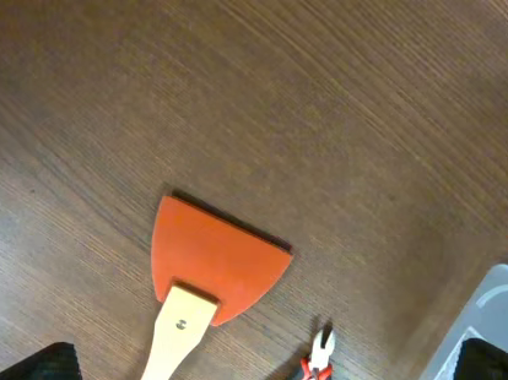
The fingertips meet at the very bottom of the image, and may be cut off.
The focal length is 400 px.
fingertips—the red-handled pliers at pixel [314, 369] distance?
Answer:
22 cm
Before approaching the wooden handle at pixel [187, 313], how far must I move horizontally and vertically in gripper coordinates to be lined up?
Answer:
left 6 cm and down 11 cm
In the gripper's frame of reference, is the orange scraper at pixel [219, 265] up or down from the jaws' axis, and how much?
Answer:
down 8 cm
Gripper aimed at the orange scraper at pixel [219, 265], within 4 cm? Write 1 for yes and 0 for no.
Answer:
0
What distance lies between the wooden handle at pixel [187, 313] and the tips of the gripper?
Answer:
19 cm
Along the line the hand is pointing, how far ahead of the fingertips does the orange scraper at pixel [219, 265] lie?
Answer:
16 cm
